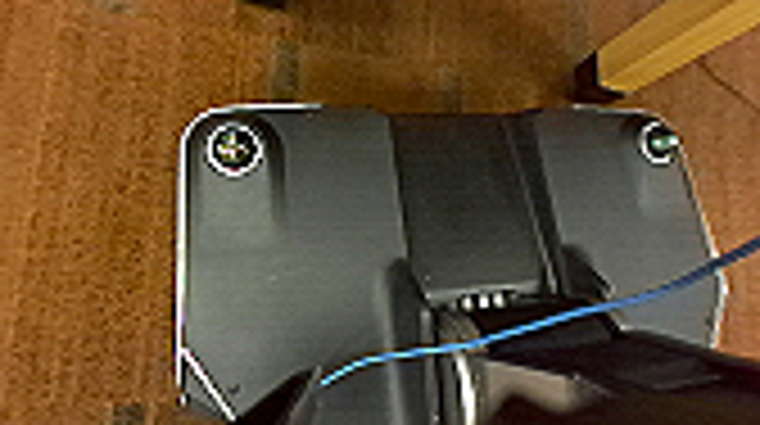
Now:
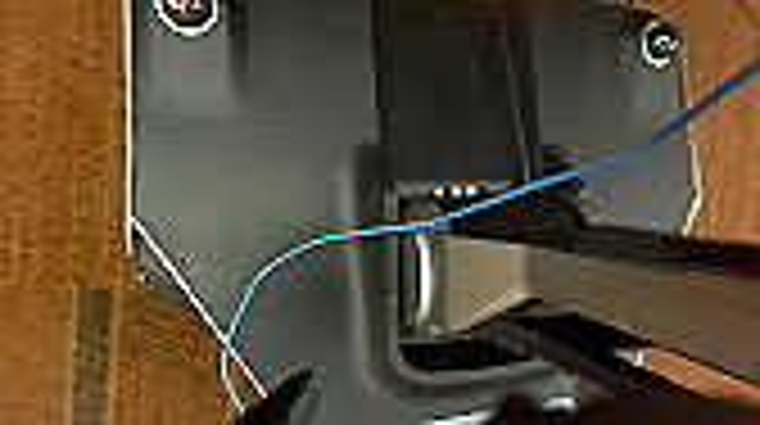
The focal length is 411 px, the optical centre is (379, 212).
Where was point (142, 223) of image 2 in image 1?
[192, 354]
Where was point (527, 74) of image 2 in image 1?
[538, 181]
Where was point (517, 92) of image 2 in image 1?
[532, 197]
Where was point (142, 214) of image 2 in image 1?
[192, 344]
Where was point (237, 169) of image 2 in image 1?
[278, 294]
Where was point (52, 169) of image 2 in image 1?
[96, 286]
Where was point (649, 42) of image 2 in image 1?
[648, 143]
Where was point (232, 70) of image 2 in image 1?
[273, 202]
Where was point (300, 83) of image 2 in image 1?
[333, 209]
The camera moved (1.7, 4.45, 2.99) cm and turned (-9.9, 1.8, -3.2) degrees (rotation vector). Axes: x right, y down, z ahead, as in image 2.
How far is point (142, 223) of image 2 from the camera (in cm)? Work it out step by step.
Same point in image 1: (192, 354)
Lens distortion: small
Corrected for the turn = (192, 354) rotated by (9.9, -1.8, 3.2) degrees = (179, 269)
Parallax in y = 269 - 223 = 46 px
Pixels from centre = 269 - 212 = 57 px
Depth = (focal length * move down - pixels from centre * move ahead) / parallax = (411 * 4.45 - 57 * 2.99) / 46 = (1828.95 - 170.43) / 46 = 1658.52 / 46 = 36.1 cm
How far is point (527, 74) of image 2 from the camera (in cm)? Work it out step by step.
Same point in image 1: (538, 181)
Lens distortion: small
Corrected for the turn = (538, 181) rotated by (9.9, -1.8, 3.2) degrees = (531, 118)
Parallax in y = 118 - 74 = 44 px
Pixels from centre = 118 - 212 = -94 px
Depth = (focal length * move down - pixels from centre * move ahead) / parallax = (411 * 4.45 - (-94) * 2.99) / 44 = (1828.95 - (-281.06)) / 44 = 2110.01 / 44 = 48.0 cm
